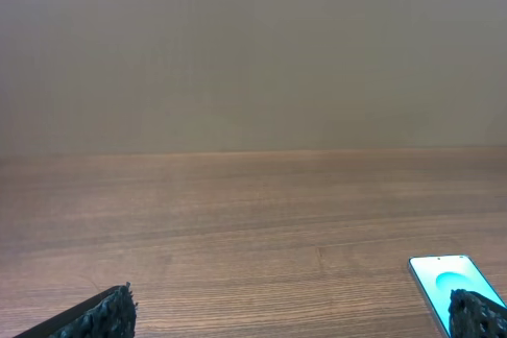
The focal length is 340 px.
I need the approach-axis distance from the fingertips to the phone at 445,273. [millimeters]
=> 199
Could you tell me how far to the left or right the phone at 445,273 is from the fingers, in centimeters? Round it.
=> right 15
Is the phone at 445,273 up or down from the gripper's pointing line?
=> down
